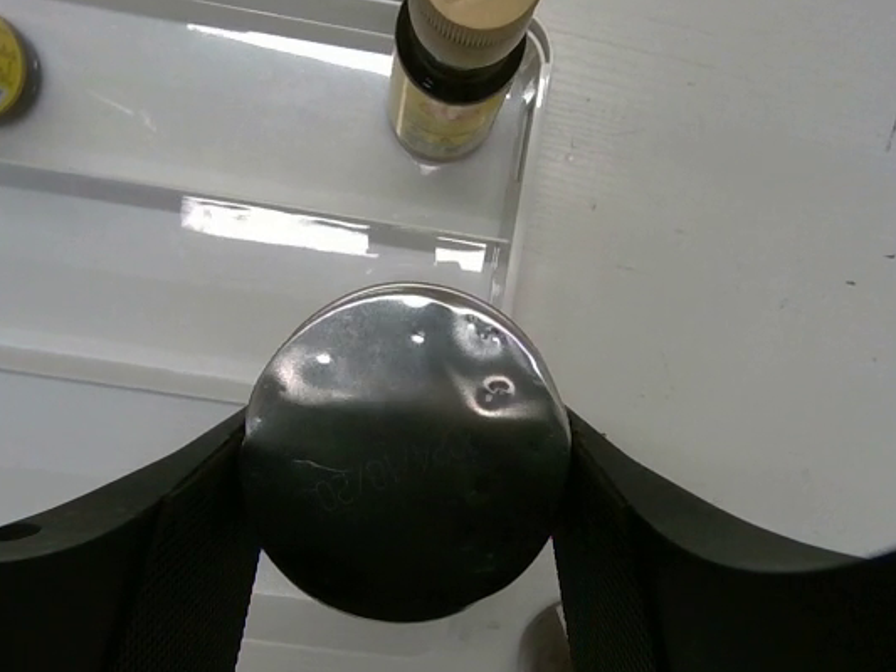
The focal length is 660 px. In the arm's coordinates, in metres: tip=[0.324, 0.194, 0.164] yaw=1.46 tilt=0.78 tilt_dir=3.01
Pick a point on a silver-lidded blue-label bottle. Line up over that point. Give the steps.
Silver-lidded blue-label bottle: pixel (400, 435)
Going straight down, the gripper lands at: (411, 417)
Error right in the picture ≈ 0.000 m
Error up in the picture ≈ 0.003 m
Picture right, in the arm's axes = (cos(yaw), sin(yaw)) = (cos(1.46), sin(1.46)) = (0.111, 0.994)
Picture up, in the arm's axes = (-sin(yaw), cos(yaw)) = (-0.994, 0.111)
Move = error right · picture right + error up · picture up = 0.000 · (0.111, 0.994) + 0.003 · (-0.994, 0.111) = (-0.003, 0.000) m
New position = tip + move = (0.324, 0.194) + (-0.003, 0.000) = (0.321, 0.194) m
Distance to move = √((-0.003)² + 0.000²) = 0.003 m
Lined up before the move (within 0.02 m)? 0.003 < 0.02, so yes
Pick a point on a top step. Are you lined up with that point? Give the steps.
Top step: pixel (204, 83)
Going straight down, the gripper lands at: (411, 417)
Error right in the picture ≈ -0.091 m
Error up in the picture ≈ 0.113 m
Picture right, in the arm's axes = (cos(yaw), sin(yaw)) = (cos(1.46), sin(1.46)) = (0.111, 0.994)
Picture up, in the arm's axes = (-sin(yaw), cos(yaw)) = (-0.994, 0.111)
Move = error right · picture right + error up · picture up = -0.091 · (0.111, 0.994) + 0.113 · (-0.994, 0.111) = (-0.122, -0.078) m
New position = tip + move = (0.324, 0.194) + (-0.122, -0.078) = (0.202, 0.116) m
Distance to move = √((-0.122)² + (-0.078)²) = 0.145 m
Lined up (within 0.02 m)? 0.145 ≥ 0.02, so no
